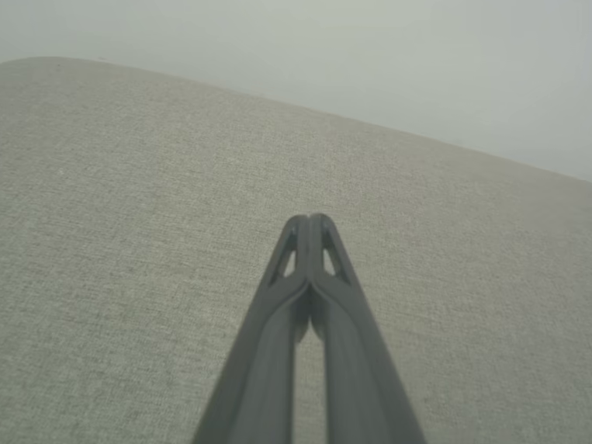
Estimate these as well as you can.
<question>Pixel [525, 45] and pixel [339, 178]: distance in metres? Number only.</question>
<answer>0.454</answer>
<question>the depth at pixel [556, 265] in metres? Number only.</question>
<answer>0.309</answer>
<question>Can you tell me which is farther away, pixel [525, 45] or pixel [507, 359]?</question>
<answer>pixel [525, 45]</answer>
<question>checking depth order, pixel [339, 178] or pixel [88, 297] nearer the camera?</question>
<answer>pixel [88, 297]</answer>
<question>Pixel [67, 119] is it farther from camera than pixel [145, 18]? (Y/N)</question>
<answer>N</answer>
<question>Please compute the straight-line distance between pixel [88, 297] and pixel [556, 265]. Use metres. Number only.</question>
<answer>0.348</answer>
